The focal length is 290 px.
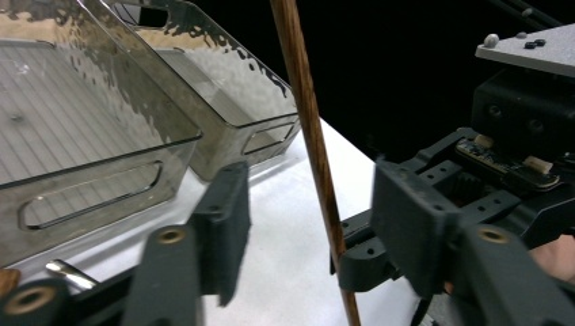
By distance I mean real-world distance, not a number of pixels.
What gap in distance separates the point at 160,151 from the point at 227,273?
5.92 inches

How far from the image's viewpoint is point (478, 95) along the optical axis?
0.142m

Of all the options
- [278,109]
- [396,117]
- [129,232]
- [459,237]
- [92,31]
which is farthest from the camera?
[396,117]

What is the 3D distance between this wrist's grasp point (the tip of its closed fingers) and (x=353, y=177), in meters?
0.346

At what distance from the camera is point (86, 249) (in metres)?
0.203

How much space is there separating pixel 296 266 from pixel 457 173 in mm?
173

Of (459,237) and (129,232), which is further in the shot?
(129,232)

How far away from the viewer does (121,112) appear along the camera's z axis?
0.294 meters

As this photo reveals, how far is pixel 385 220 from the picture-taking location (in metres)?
0.088

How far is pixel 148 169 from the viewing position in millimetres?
273

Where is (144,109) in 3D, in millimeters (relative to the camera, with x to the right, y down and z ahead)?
(-130, -49, 268)

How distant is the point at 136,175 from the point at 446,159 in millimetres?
245

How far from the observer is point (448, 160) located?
6.34 inches

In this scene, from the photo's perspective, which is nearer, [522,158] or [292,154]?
[522,158]

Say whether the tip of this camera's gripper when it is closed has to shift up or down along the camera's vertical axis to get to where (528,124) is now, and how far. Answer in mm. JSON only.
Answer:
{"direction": "up", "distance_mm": 24}

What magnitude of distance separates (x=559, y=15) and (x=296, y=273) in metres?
1.058

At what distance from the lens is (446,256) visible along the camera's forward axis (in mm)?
69

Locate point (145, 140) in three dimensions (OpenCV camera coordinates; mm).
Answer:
(-134, -21, 279)

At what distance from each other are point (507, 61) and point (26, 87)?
378 millimetres

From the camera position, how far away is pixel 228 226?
0.070 meters

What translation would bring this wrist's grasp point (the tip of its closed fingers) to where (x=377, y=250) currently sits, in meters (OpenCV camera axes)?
(0.026, 0.028, 0.004)

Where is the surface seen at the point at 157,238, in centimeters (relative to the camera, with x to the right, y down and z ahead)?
(-2.8, 1.7, 6.4)

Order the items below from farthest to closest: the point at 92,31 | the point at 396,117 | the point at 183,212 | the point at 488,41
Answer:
the point at 396,117, the point at 92,31, the point at 183,212, the point at 488,41

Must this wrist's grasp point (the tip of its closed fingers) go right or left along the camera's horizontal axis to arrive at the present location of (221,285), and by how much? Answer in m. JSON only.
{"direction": "left", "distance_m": 0.027}

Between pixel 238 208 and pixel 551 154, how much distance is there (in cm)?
14.5

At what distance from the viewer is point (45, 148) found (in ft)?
0.790

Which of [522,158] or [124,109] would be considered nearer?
[522,158]
